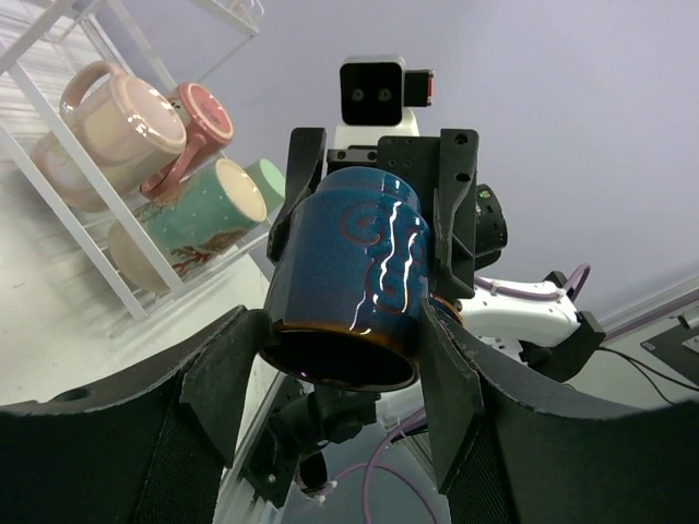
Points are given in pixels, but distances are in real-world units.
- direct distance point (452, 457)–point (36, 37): 43.2 centimetres
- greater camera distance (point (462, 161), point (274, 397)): point (274, 397)
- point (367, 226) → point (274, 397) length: 50.5 centimetres
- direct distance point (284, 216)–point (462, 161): 10.2 centimetres
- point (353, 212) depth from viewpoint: 16.3 centimetres
